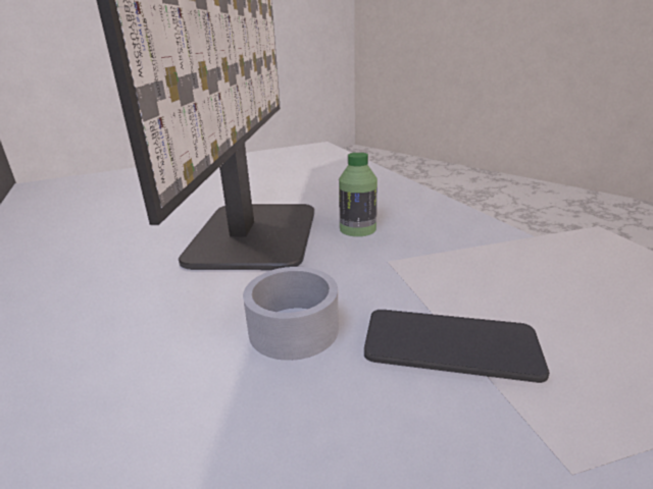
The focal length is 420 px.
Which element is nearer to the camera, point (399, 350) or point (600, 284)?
point (399, 350)

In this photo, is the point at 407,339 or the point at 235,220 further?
the point at 235,220

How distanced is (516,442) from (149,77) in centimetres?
37.9

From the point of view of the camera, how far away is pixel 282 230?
25.07 inches

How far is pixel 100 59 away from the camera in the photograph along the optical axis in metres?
2.421

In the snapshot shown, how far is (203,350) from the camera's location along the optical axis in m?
0.412

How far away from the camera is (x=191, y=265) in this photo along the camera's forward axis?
55.2 centimetres

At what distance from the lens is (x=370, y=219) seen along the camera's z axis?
626mm

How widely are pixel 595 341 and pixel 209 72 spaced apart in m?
0.465

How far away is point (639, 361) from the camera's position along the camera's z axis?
14.90 inches

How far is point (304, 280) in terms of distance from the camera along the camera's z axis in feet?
1.487

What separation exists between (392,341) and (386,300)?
3.33 inches

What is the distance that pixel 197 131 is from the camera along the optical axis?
405mm

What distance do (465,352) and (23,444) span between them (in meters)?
0.365

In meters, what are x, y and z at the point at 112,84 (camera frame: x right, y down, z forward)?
(-1.261, -0.948, 2.502)

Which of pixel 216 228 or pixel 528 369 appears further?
pixel 216 228

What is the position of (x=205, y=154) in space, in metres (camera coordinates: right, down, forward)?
(-0.122, -0.091, 0.427)
